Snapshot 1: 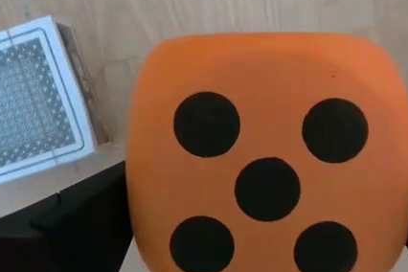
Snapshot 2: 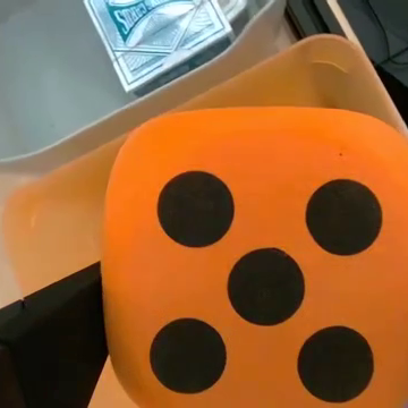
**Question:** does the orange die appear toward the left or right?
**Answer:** right

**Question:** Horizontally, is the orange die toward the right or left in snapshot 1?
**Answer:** right

